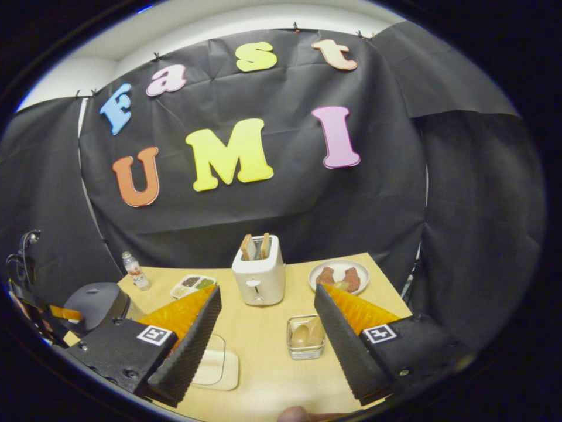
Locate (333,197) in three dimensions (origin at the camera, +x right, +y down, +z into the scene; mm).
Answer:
(228, -68, 797)

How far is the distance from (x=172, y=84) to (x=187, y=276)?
1.06 m

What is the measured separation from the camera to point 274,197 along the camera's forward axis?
790mm

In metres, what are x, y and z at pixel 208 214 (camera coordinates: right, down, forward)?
(-0.322, 0.015, 0.792)

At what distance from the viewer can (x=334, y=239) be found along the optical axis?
2.752ft

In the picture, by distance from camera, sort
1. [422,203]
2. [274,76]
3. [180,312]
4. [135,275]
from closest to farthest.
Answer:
[180,312] < [135,275] < [274,76] < [422,203]

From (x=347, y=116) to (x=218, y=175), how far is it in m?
0.66

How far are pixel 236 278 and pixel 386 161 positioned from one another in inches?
32.34

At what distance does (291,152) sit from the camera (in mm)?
761

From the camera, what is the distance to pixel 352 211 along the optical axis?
31.91 inches

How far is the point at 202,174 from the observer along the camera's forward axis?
30.11 inches

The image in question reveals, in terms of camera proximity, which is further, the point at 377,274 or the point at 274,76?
the point at 274,76

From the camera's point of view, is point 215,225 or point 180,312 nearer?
point 180,312

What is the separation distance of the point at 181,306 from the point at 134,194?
37.70 inches

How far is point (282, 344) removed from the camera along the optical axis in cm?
33.8

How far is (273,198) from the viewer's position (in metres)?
0.79

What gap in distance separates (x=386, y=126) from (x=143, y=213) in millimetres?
1296

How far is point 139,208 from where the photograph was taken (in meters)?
0.77

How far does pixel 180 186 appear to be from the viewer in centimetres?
76.5

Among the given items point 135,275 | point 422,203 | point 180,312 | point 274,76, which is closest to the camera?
point 180,312

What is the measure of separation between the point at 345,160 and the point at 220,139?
1.821 ft

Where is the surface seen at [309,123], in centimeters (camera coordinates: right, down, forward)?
(13.3, -43.2, 73.7)
